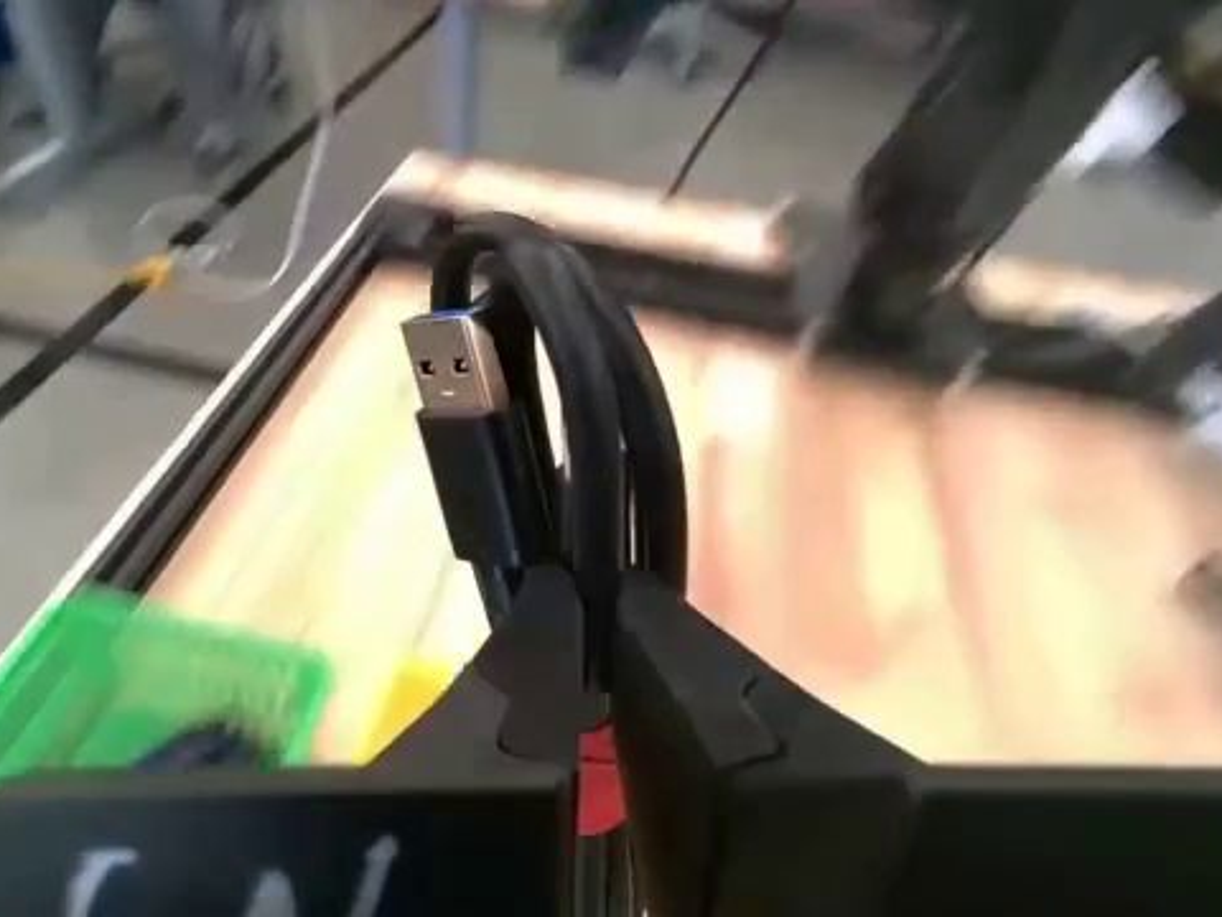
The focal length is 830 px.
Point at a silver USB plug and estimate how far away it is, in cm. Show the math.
Pixel: (454, 365)
Endpoints: (443, 313), (468, 414)
Size in pixels = sqrt((468 - 443)**2 + (414 - 313)**2) = 104 px
Actual size ~ 1.4 cm
Distance from the camera = focal length * actual size / size in pixels = 830 * 1.4 / 104 = 11.2 cm
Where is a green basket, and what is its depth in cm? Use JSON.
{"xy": [120, 673], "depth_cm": 32.5}
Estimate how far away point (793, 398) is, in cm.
52.6
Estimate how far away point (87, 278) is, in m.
2.047
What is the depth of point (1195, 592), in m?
0.434
